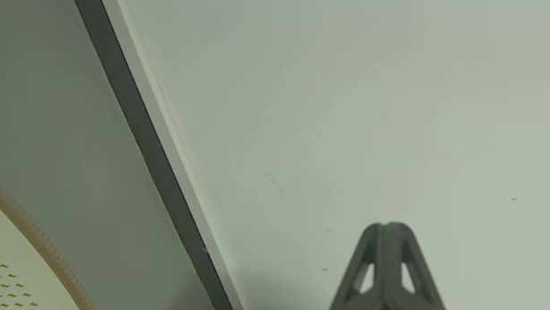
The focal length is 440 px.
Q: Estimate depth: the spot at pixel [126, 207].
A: about 751 mm
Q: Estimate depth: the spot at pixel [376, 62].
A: about 606 mm
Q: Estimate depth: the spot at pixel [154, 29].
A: about 688 mm
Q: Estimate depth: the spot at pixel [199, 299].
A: about 872 mm
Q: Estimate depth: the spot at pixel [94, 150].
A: about 707 mm
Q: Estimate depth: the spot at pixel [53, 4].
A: about 674 mm
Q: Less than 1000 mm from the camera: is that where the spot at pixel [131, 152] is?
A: yes
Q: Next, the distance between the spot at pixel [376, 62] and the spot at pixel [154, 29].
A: about 315 mm
